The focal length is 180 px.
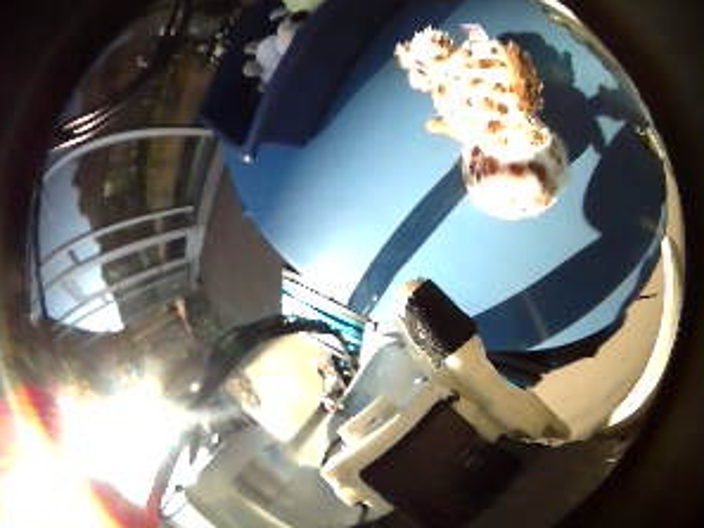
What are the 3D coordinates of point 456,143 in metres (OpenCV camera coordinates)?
(0.104, -0.120, 0.141)

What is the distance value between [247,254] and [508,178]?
6.492 ft

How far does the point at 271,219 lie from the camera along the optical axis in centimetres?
30.7

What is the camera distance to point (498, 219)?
146mm

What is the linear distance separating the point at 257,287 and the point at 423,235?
195.0 cm

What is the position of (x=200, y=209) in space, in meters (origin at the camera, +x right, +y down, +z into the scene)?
(-1.885, -0.661, 1.761)

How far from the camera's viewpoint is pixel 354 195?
0.710 feet

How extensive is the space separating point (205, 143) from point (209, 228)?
1.23 meters

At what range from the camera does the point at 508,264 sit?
0.507 ft

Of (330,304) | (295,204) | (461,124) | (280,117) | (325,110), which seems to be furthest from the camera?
(330,304)

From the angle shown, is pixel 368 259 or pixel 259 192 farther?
pixel 259 192

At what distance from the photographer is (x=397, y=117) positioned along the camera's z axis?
158mm

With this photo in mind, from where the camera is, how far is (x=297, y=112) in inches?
6.13

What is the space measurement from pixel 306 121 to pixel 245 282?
2.13 meters

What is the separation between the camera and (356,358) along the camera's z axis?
1.200 ft

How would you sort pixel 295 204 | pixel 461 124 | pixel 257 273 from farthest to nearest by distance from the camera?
pixel 257 273
pixel 295 204
pixel 461 124

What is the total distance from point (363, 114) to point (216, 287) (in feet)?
11.13

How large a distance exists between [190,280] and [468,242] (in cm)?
422.0

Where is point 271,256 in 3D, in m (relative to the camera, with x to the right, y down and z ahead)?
(-0.700, -0.059, 1.492)

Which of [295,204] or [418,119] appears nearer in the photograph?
[418,119]

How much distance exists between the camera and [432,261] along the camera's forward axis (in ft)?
0.65

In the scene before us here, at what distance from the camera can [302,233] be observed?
28.1 centimetres
